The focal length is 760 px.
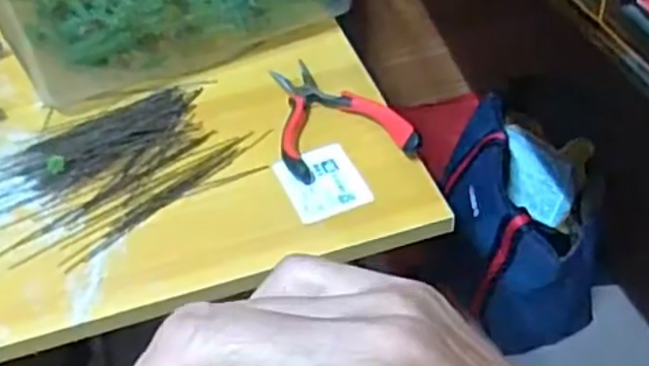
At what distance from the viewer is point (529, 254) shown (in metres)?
0.814

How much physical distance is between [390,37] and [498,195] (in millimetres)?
370

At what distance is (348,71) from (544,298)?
419 millimetres

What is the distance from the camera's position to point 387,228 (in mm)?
475

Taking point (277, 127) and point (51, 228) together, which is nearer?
point (51, 228)

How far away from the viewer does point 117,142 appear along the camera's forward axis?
1.766 feet

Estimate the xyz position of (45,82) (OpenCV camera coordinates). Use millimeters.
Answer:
(-217, -78, 582)

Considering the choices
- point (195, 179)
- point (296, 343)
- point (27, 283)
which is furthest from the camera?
point (195, 179)

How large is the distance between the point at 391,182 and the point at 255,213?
92 millimetres

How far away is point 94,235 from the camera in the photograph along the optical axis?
1.581 ft

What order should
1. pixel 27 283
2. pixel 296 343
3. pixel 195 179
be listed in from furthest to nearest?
pixel 195 179 > pixel 27 283 > pixel 296 343

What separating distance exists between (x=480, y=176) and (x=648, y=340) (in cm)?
33.1

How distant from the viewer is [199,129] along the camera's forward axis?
0.549 metres

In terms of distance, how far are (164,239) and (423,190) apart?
169 mm

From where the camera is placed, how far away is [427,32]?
1.159 m

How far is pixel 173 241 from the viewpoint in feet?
1.574

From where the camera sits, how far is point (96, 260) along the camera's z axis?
46.8 cm

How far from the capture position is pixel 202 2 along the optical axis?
59.8cm

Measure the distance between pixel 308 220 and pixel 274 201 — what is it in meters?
0.029

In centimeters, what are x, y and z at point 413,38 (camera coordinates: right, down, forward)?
(13.5, -21.7, 114.4)

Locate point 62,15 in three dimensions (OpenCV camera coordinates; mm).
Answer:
(-207, -132, 593)

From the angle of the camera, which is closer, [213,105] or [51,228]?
[51,228]
